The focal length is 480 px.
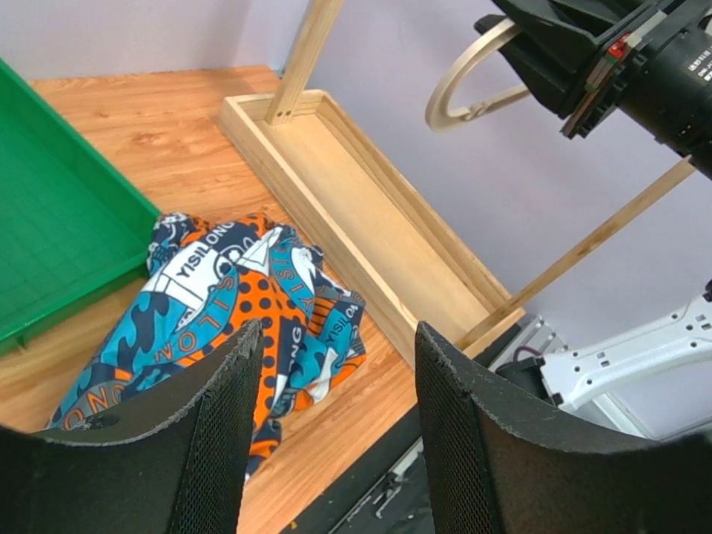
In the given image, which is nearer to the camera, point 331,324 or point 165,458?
point 165,458

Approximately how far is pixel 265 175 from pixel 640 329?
56.3cm

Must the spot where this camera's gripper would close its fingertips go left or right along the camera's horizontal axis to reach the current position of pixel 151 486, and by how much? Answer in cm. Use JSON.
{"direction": "left", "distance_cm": 2.0}

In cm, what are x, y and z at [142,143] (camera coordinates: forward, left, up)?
(71.3, 32.2, 18.6)

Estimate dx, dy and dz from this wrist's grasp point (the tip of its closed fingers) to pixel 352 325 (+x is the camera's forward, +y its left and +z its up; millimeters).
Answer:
(444, -1, -52)

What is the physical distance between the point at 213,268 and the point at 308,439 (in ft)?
0.753

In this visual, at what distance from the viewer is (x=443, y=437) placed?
105 mm

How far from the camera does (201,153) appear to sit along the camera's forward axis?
759mm

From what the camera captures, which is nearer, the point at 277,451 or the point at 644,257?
the point at 277,451

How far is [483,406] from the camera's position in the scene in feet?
0.280

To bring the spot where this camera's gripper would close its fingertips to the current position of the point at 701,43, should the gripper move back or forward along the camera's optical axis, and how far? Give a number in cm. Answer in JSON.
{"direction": "forward", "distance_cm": 12.2}

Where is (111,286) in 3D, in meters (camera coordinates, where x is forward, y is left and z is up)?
(0.524, 0.272, -0.022)

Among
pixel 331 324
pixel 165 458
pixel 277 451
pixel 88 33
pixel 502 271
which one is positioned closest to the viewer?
pixel 165 458

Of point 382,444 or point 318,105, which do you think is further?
point 318,105

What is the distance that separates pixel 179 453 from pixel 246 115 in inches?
33.46

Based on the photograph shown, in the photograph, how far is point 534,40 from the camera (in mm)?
296

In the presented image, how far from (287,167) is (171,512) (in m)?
0.719

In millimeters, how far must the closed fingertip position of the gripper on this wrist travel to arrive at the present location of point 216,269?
364

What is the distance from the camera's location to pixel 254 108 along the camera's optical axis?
840 millimetres

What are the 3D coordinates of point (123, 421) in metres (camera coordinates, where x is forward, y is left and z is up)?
(0.071, 0.035, -0.023)

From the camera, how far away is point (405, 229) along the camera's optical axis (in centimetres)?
87.0

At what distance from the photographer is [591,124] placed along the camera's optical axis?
316 mm

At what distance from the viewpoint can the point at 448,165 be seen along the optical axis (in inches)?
35.43

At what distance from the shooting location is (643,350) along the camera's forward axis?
0.523m

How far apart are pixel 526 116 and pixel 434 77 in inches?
7.16

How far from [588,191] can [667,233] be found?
4.95 inches

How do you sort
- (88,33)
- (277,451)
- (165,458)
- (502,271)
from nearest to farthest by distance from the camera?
1. (165,458)
2. (277,451)
3. (88,33)
4. (502,271)
